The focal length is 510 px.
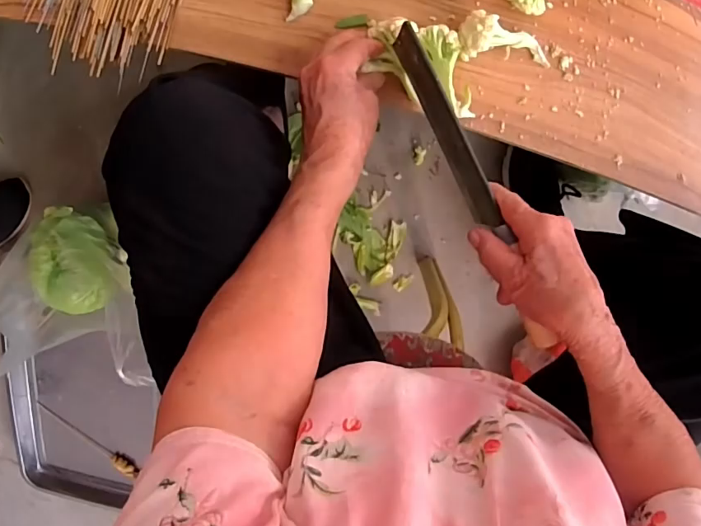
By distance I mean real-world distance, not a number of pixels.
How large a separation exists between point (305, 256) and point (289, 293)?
0.03m

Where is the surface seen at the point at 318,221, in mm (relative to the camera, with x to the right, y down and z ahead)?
(-22, -28, 347)

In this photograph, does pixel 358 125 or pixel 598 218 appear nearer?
pixel 358 125

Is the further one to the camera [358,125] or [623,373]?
[358,125]

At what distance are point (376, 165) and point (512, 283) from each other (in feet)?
1.47

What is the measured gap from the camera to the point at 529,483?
258 mm

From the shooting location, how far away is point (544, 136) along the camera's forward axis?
46.1 centimetres

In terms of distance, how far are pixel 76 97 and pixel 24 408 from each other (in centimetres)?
58.8

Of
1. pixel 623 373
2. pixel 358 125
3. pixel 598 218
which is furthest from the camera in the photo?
pixel 598 218

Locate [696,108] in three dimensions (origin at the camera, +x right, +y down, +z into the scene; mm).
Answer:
(400, -166, 461)

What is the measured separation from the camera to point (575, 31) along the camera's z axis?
44.0 centimetres

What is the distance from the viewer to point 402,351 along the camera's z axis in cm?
50.5

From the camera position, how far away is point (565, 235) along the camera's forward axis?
1.082 feet

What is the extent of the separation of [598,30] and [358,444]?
0.46m

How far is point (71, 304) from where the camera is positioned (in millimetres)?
627

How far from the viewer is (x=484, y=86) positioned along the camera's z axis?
44.8 cm

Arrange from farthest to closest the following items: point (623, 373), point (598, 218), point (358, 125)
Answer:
point (598, 218)
point (358, 125)
point (623, 373)

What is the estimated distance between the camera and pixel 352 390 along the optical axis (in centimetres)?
31.0

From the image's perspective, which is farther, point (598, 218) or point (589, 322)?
point (598, 218)

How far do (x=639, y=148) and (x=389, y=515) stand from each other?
446mm

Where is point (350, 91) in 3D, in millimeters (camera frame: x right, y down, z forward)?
(0, -127, 362)

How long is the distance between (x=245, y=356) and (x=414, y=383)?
114 millimetres

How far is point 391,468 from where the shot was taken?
0.835 ft
